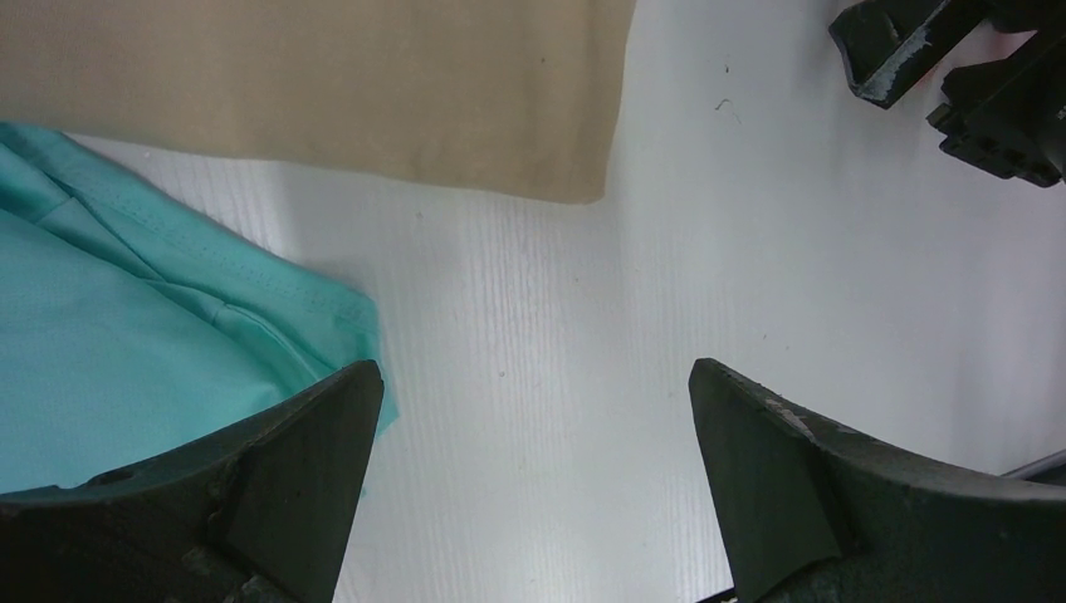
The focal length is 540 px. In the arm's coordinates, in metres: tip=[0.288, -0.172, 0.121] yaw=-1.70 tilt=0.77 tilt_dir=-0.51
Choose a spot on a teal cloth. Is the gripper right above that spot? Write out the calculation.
Teal cloth: at (167, 329)
Spot straight below the gripper: (454, 304)
Gap right in the picture ≈ -0.109 m
Gap up in the picture ≈ 0.002 m
Picture right, in the arm's axes = (cos(yaw), sin(yaw)) = (cos(-1.70), sin(-1.70)) = (-0.129, -0.992)
Picture up, in the arm's axes = (-sin(yaw), cos(yaw)) = (0.992, -0.129)
Move = gap right · picture right + gap up · picture up = -0.109 · (-0.129, -0.992) + 0.002 · (0.992, -0.129) = (0.016, 0.108) m
New position = tip + move = (0.288, -0.172) + (0.016, 0.108) = (0.304, -0.064) m
Length of the move = √(0.016² + 0.108²) = 0.109 m
Lined up (within 0.02 m)? 0.109 ≥ 0.02, so no
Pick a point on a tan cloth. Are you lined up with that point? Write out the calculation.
Tan cloth: at (456, 93)
Spot straight below the gripper: (454, 304)
Gap right in the picture ≈ 0.000 m
Gap up in the picture ≈ 0.090 m
Picture right, in the arm's axes = (cos(yaw), sin(yaw)) = (cos(-1.70), sin(-1.70)) = (-0.129, -0.992)
Picture up, in the arm's axes = (-sin(yaw), cos(yaw)) = (0.992, -0.129)
Move = gap right · picture right + gap up · picture up = 0.000 · (-0.129, -0.992) + 0.090 · (0.992, -0.129) = (0.089, -0.012) m
New position = tip + move = (0.288, -0.172) + (0.089, -0.012) = (0.377, -0.184) m
Length of the move = √(0.089² + (-0.012)²) = 0.090 m
Lined up (within 0.02 m)? 0.090 ≥ 0.02, so no
